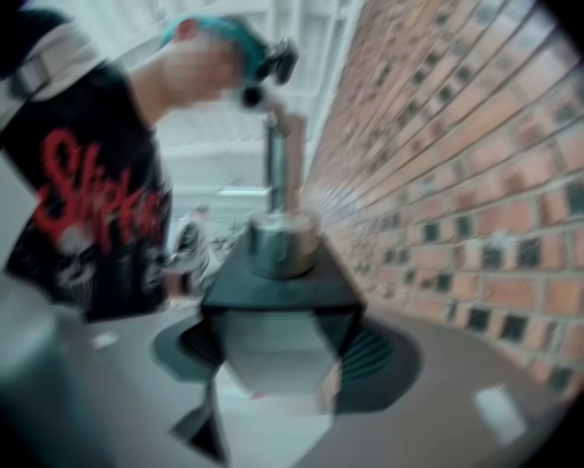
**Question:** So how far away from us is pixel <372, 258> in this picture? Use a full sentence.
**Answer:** Looking through the camera, pixel <372, 258> is about 570 millimeters away.

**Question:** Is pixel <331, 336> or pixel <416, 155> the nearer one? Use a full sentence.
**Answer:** Looking at pixel <331, 336> and pixel <416, 155>, the camera sits closer to pixel <331, 336>.

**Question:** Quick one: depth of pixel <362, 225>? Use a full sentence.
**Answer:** In this image, the depth of pixel <362, 225> is roughly 632 millimeters.

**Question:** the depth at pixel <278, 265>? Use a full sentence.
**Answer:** Pixel <278, 265> sits 80 millimeters from the camera.

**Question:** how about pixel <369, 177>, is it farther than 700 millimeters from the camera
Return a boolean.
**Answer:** False

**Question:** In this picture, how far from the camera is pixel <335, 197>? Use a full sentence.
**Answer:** The image puts pixel <335, 197> at a depth of 904 millimeters.

